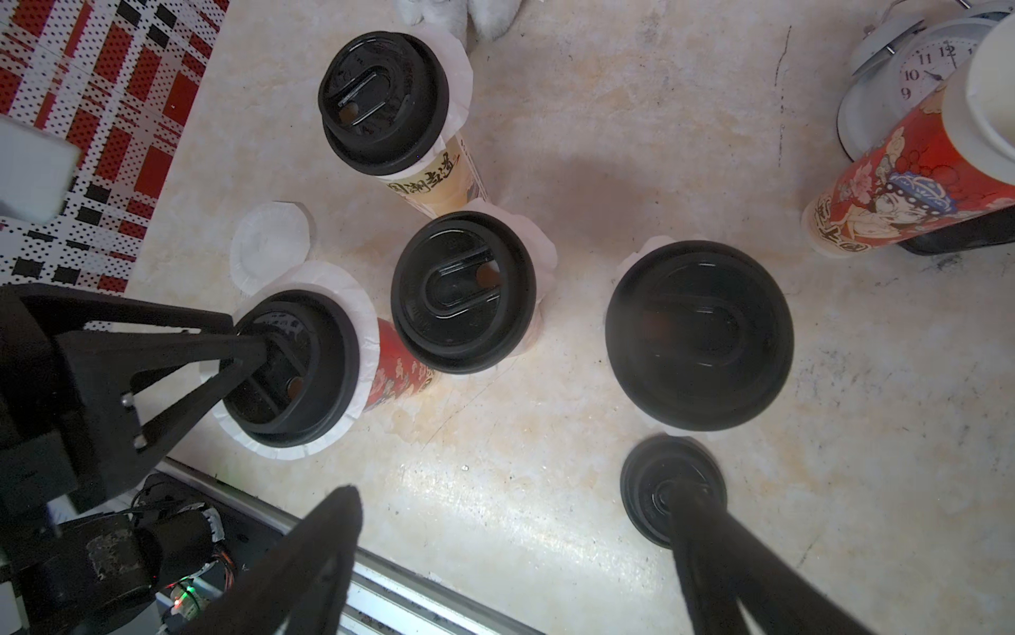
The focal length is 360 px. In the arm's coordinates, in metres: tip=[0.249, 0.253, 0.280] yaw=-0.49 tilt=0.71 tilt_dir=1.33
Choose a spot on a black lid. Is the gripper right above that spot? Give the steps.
Black lid: at (463, 291)
Spot straight below the gripper: (569, 430)
Gap right in the image ~ -0.045 m
Gap up in the image ~ 0.082 m
Image right, in the arm's axes = (cos(yaw), sin(yaw)) = (cos(-0.49), sin(-0.49)) = (0.882, -0.471)
Image up, in the arm's axes = (-sin(yaw), cos(yaw)) = (0.471, 0.882)
Move = gap right * image right + gap up * image up = -0.045 * (0.882, -0.471) + 0.082 * (0.471, 0.882) = (-0.001, 0.094) m
New position = tip + move = (0.249, 0.253) + (-0.001, 0.094) = (0.248, 0.347) m
Distance to move = sqrt((-0.001)**2 + 0.094**2) = 0.094 m
Lined up (within 0.02 m)? 0.094 >= 0.02, so no
